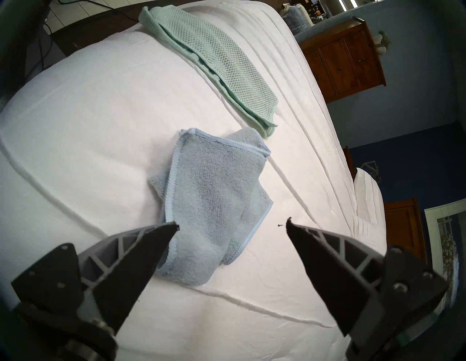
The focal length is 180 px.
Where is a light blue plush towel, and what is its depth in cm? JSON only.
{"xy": [211, 191], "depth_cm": 16.7}
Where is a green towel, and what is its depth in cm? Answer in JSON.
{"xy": [191, 35], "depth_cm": 22.7}
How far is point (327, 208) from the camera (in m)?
0.526
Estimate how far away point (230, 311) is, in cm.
17.1
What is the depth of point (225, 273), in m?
0.178
